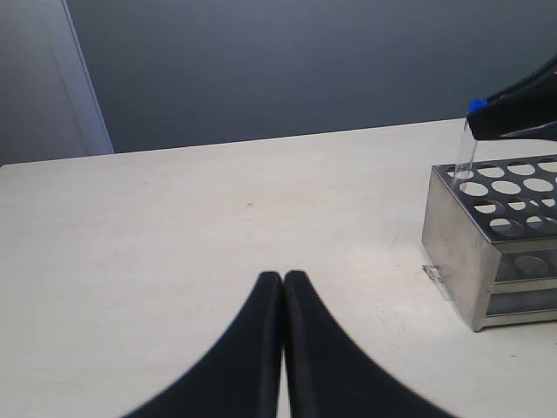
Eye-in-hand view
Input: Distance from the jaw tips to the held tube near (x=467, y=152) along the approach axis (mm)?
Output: Approx. 243mm.
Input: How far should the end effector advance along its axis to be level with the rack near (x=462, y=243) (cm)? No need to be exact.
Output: Estimated 21cm.
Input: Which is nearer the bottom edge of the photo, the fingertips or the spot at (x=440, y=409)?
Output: The spot at (x=440, y=409) is closer to the bottom edge than the fingertips.
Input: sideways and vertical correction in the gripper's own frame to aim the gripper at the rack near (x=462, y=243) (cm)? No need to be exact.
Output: Move 15cm to the right and 9cm down.
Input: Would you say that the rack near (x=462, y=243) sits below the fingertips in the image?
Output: No.
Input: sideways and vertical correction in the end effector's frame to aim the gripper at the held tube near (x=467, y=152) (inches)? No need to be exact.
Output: Shift 6in to the right and 1in down.
